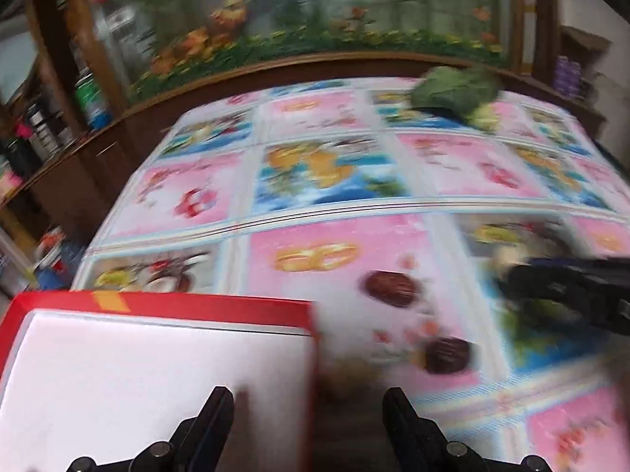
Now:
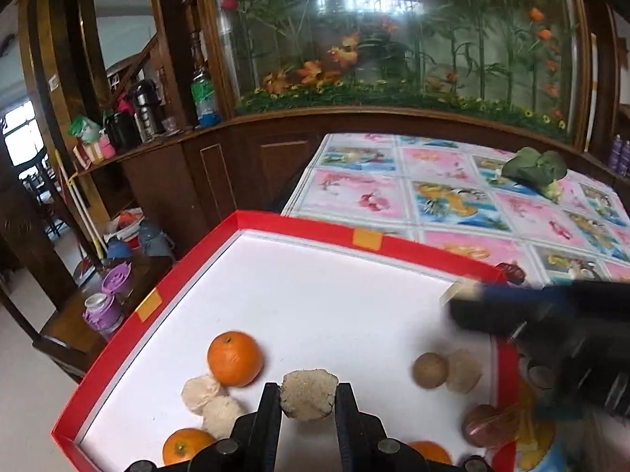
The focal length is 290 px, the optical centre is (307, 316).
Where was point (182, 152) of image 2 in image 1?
[81, 161]
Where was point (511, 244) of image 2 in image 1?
[405, 222]
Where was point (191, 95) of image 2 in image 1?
[76, 101]
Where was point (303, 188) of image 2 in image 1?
[118, 208]
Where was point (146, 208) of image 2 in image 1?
[65, 225]
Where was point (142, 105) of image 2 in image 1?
[37, 124]
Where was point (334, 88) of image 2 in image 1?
[226, 51]
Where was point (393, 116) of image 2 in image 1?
[294, 67]
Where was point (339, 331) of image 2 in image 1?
[99, 461]
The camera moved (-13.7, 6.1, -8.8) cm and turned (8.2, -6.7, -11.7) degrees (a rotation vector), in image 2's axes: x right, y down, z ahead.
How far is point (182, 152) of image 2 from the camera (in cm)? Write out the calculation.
In image 1: (81, 161)
Lens distortion: too large to triangulate
Depth ≈ 109.1 cm
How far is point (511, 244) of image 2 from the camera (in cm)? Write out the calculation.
In image 1: (405, 222)
Lens distortion: too large to triangulate
Depth ≈ 27.0 cm
